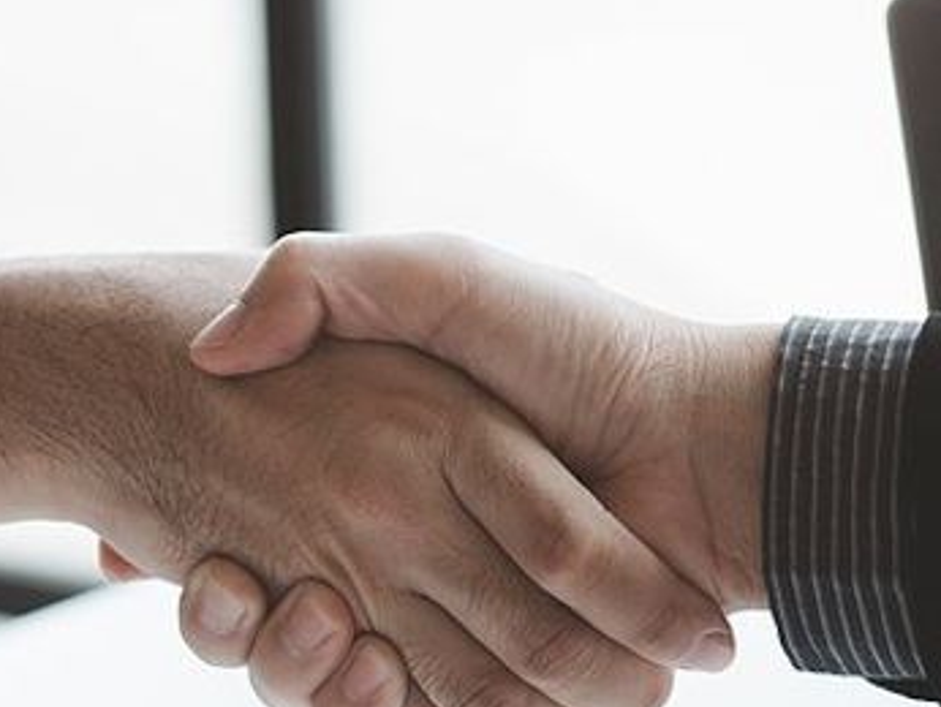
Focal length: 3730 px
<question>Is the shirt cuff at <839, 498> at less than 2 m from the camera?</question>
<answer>Yes</answer>
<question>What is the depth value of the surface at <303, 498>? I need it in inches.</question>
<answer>37.6</answer>
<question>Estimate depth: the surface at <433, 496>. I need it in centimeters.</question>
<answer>95.1</answer>
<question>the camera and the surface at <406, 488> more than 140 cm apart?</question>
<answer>No</answer>
